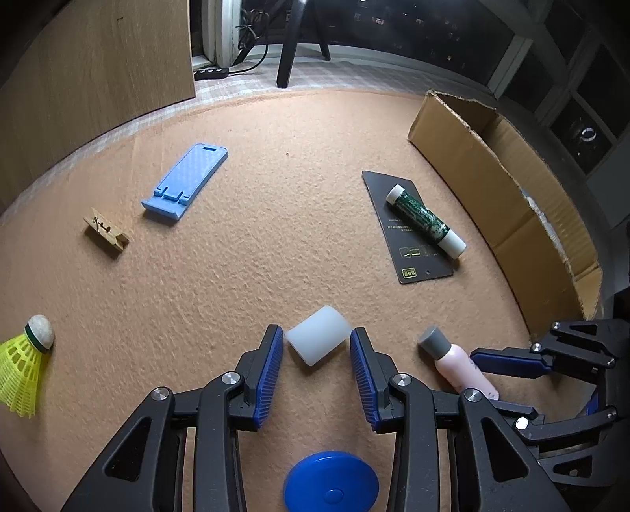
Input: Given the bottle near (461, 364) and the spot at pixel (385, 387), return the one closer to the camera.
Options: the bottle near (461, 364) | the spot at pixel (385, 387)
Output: the spot at pixel (385, 387)
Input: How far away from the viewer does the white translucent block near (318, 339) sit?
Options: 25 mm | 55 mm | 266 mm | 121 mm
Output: 121 mm
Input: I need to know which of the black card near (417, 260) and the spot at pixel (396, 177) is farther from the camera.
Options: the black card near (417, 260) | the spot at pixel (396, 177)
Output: the spot at pixel (396, 177)
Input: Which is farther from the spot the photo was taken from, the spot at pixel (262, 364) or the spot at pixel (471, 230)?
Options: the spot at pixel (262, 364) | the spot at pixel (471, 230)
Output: the spot at pixel (471, 230)
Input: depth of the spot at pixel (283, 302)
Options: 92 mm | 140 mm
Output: 140 mm
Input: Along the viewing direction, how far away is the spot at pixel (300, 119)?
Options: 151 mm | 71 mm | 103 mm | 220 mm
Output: 220 mm
